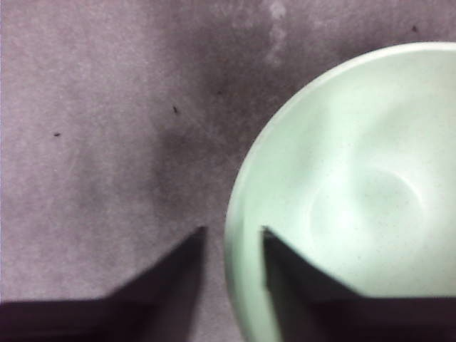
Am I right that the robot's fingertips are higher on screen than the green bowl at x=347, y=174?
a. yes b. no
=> b.
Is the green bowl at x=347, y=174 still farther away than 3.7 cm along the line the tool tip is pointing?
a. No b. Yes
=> b.
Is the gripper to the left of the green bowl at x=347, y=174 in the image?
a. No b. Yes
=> b.
